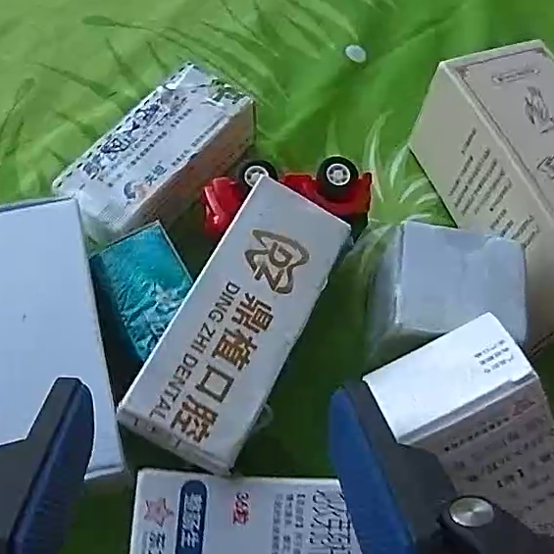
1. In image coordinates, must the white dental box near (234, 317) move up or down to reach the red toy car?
Up
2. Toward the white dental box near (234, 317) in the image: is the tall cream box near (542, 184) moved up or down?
Down
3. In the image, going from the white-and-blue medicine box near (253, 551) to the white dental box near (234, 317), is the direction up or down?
Up
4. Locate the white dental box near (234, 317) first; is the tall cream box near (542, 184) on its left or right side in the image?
Right
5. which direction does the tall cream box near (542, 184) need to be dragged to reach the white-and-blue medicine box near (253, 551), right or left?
Left
